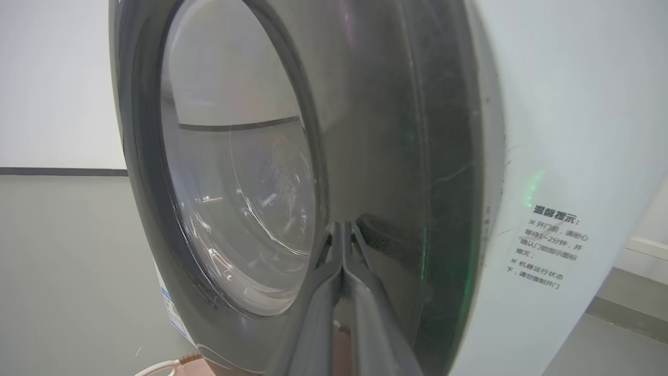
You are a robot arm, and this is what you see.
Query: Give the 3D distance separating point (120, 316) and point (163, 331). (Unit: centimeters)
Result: 14.4cm
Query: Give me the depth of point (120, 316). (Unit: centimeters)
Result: 66.5cm
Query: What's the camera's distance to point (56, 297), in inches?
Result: 26.9in
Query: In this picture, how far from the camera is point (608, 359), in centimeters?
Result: 59.8cm
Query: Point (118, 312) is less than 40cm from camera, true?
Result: nope
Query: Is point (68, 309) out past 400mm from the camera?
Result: yep
